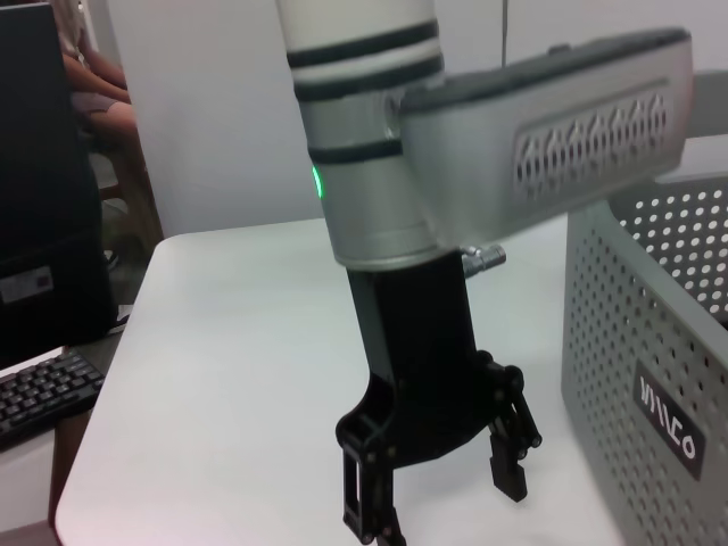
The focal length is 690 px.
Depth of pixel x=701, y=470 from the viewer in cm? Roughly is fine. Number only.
26
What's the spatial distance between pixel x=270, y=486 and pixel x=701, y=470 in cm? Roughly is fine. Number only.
23
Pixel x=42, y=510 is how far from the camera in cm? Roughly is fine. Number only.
67
